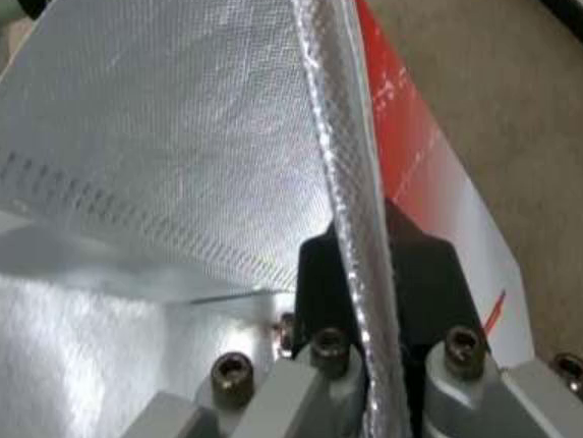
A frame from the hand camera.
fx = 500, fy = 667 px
### distance pixel (529, 247) and pixel (496, 12)
(A) 476 mm
(B) 285 mm
(A)

### How far from the camera would you say pixel (496, 12) is?
(A) 535 mm
(B) 1032 mm
(B)

### Find the depth of pixel (538, 315).
(A) 683 mm
(B) 1470 mm
(A)

### Depth to pixel (551, 287), please.
(A) 1336 mm
(B) 2525 mm
(C) 707 mm
(C)

### whats closer to the camera pixel (529, 247) or pixel (499, 31)
(A) pixel (499, 31)
(B) pixel (529, 247)
(B)

### From the camera's viewpoint, is pixel (425, 370) closer in than pixel (513, 98)?
(A) No
(B) Yes
(B)

